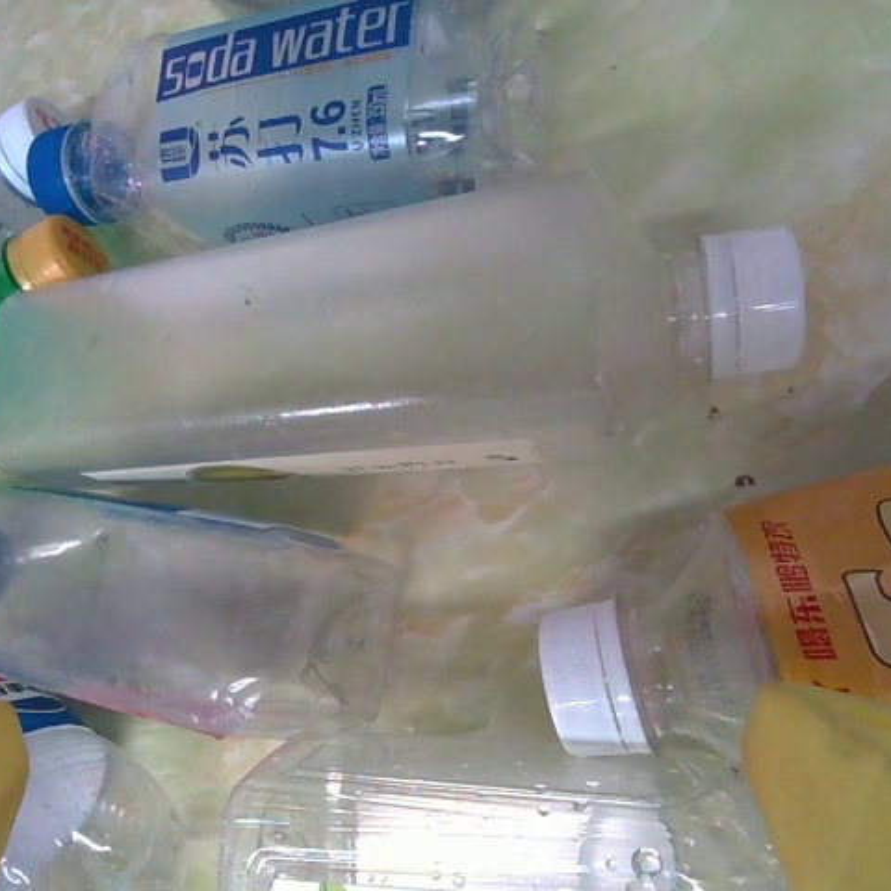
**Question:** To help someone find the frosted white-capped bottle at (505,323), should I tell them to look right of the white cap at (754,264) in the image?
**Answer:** No

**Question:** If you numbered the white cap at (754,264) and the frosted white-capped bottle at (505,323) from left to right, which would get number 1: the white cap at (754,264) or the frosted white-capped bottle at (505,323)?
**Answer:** The frosted white-capped bottle

